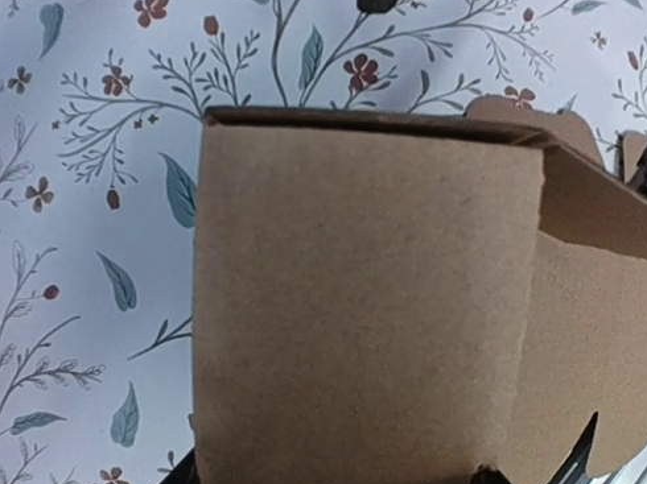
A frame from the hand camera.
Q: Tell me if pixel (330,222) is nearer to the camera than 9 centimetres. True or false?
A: true
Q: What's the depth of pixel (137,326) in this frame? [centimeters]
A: 17.3 centimetres
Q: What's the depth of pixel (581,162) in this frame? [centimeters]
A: 7.2 centimetres
